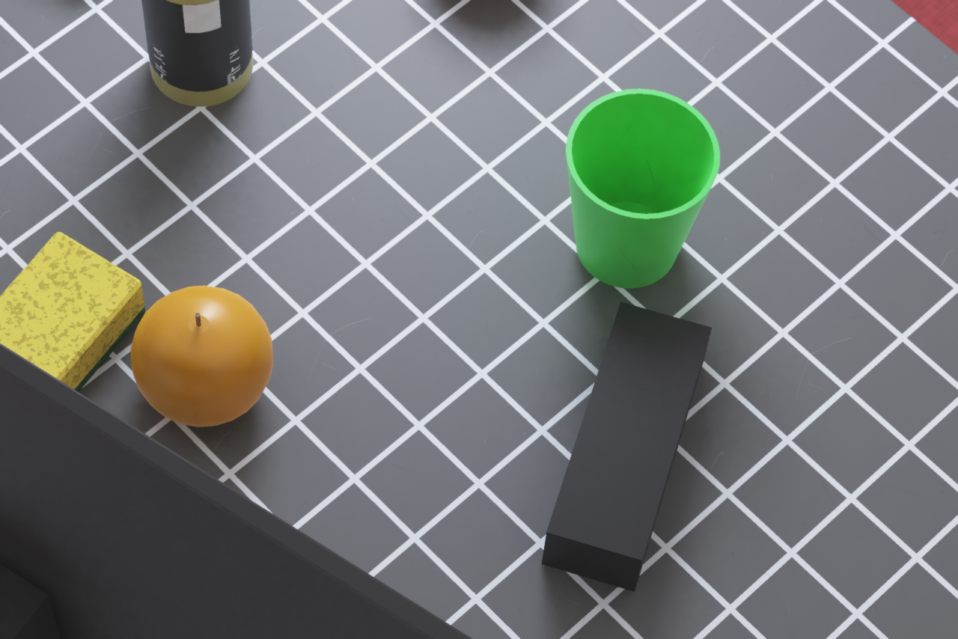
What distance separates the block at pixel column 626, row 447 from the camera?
~1.30 m

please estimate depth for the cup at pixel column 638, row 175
~1.40 m

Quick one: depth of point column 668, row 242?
~1.35 m

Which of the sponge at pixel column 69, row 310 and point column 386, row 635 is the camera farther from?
the sponge at pixel column 69, row 310

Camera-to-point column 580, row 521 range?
~1.28 m

